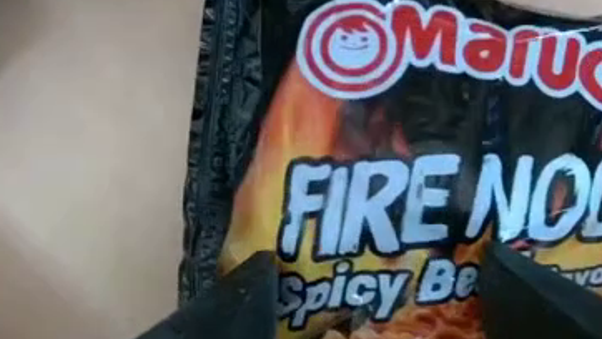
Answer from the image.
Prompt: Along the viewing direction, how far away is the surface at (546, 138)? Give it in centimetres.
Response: approximately 10.5 cm

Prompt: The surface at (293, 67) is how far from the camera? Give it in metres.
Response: approximately 0.104 m

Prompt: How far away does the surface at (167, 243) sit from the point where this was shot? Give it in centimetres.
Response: approximately 13.2 cm

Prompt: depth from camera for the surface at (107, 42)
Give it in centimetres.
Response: approximately 13.5 cm

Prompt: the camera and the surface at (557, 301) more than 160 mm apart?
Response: no

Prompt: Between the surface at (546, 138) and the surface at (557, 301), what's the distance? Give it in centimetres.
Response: approximately 3.8 cm

